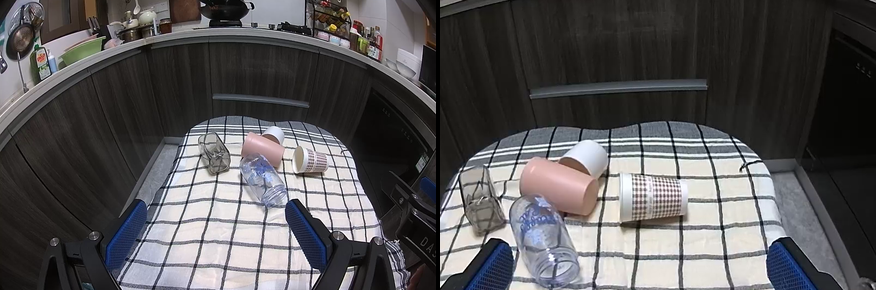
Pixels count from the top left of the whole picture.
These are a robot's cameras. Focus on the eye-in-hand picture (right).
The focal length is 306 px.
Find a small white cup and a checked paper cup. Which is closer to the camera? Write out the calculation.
Small white cup: at (585, 156), depth ≈ 47.3 cm
Checked paper cup: at (652, 198), depth ≈ 40.9 cm
Compare the depths: 40.9 < 47.3
Closer: checked paper cup
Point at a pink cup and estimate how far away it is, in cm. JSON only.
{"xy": [558, 185], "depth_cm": 43.0}
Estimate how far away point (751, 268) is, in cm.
36.1
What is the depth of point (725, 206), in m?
0.455
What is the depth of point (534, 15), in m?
0.818
